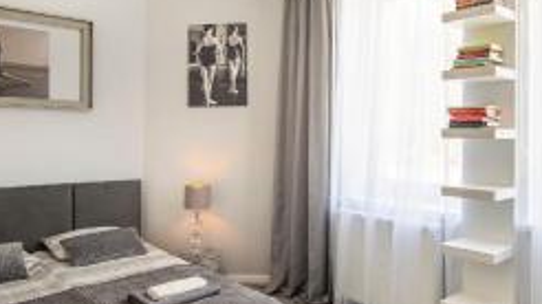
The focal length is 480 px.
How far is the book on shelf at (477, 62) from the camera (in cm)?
256.5
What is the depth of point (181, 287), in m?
2.567
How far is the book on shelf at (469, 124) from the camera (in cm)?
260.4
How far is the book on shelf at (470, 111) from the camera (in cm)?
260.2
